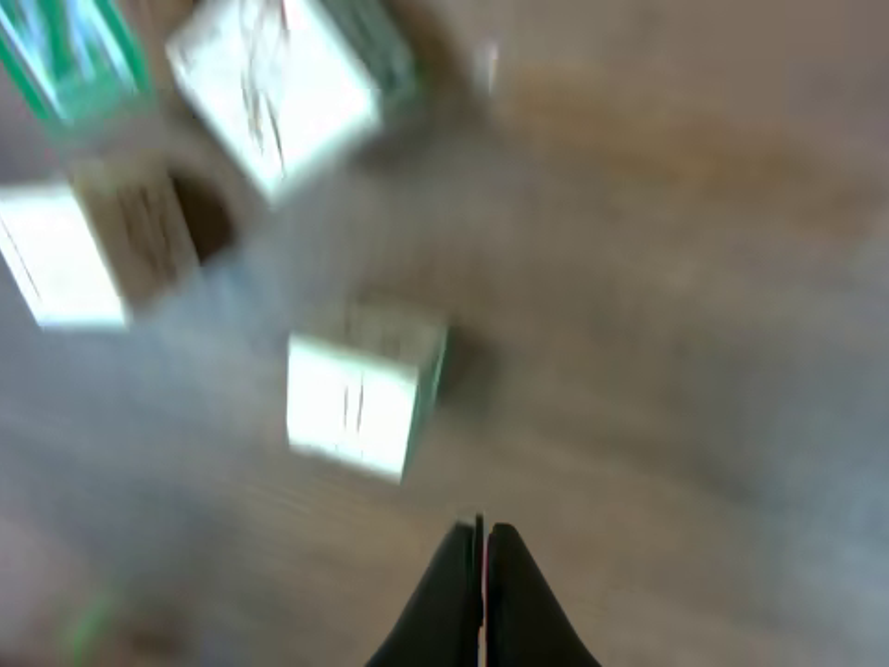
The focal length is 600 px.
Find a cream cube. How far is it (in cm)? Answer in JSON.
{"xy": [367, 358], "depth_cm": 13.0}
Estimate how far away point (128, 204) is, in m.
0.14
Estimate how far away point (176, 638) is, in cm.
26.8
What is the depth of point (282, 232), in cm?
15.3
